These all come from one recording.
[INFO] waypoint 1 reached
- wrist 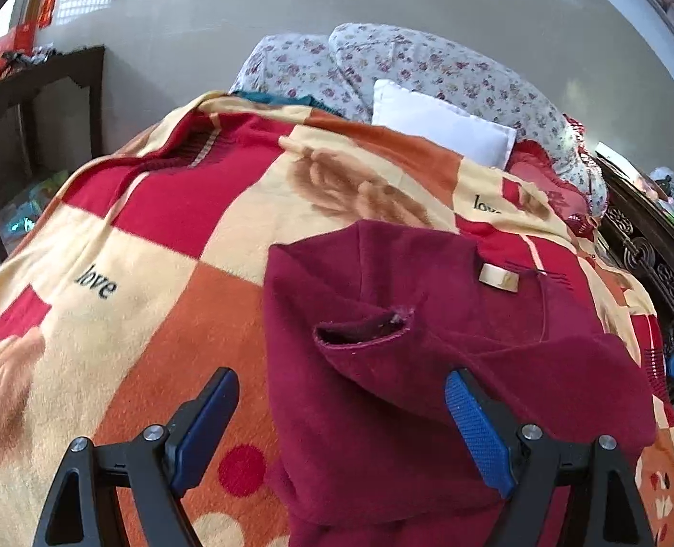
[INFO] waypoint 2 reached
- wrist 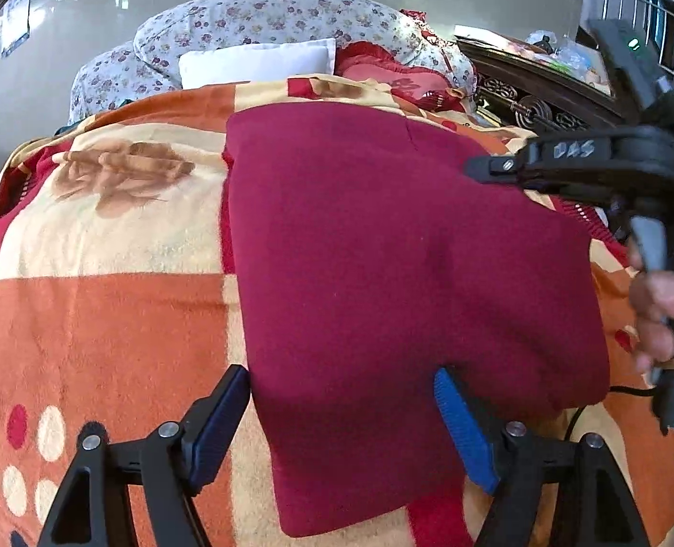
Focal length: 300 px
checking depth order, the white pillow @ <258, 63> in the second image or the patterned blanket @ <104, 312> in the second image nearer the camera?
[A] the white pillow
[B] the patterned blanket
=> B
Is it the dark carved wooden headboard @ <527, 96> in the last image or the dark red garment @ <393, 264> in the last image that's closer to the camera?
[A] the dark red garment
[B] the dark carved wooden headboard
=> A
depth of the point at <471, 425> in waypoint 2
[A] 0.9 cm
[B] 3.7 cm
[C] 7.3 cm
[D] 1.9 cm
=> C
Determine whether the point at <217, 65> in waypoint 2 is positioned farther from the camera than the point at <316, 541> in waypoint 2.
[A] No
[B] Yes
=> B
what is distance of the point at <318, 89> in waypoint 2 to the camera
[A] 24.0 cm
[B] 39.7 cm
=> B
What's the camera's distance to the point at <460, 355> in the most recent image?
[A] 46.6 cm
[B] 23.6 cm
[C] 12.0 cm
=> C
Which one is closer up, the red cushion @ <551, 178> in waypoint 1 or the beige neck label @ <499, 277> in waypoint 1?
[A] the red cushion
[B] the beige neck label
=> B
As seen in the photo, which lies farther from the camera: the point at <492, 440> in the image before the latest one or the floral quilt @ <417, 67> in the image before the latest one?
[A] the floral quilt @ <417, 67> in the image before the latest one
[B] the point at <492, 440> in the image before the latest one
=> A
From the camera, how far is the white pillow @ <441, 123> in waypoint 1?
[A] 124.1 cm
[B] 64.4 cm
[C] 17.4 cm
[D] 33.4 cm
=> B
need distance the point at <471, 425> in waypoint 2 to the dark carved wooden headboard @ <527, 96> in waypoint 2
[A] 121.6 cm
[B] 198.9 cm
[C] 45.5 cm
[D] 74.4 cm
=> A
